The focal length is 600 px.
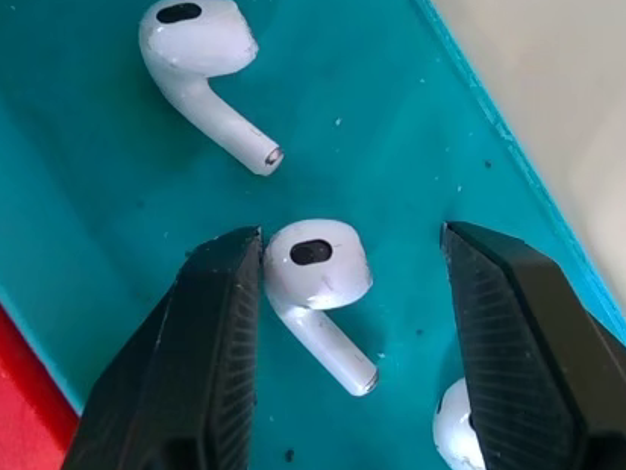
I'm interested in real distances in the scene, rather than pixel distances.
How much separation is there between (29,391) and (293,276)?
0.041 metres

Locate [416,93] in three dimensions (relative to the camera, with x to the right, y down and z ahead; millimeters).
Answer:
(20, -28, 117)

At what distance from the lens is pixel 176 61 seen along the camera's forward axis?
9.8 centimetres

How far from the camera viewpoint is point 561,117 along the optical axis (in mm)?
121

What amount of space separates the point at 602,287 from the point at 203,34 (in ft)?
0.306

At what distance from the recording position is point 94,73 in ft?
0.355

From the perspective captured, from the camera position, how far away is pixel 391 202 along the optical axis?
0.117 metres

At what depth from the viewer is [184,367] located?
0.065m

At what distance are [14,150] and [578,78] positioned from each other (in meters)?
0.109

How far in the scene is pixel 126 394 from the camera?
2.51 inches

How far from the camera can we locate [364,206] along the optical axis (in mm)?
116

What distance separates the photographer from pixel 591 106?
12.2 centimetres

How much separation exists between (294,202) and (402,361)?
0.037 m

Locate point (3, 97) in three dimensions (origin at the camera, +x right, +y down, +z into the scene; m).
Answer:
(-0.055, -0.025, 0.105)

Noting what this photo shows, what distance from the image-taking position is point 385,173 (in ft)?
0.382

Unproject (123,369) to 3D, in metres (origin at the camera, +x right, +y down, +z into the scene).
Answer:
(-0.021, 0.014, 0.066)

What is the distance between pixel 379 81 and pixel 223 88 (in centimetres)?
3.0

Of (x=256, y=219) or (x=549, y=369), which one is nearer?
(x=549, y=369)

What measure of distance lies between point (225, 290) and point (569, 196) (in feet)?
0.265

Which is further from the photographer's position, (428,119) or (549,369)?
(428,119)

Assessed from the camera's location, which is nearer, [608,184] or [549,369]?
[549,369]
